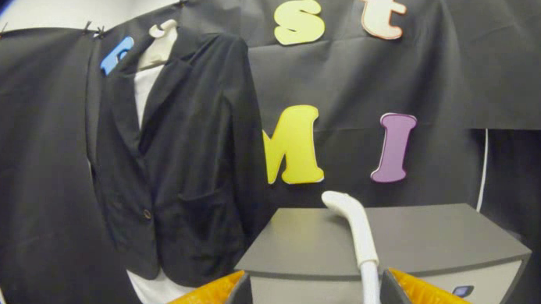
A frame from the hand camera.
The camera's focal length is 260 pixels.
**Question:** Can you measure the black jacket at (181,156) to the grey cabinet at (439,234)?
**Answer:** 54.4 centimeters.

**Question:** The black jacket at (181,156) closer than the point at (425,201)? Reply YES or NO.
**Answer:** YES.

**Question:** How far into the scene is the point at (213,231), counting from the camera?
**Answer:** 46.4 centimeters.

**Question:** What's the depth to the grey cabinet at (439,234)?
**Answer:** 40.3 centimeters.

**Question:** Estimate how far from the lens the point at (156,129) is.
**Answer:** 49.7 centimeters.

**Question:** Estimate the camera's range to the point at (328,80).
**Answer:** 84.1 centimeters.

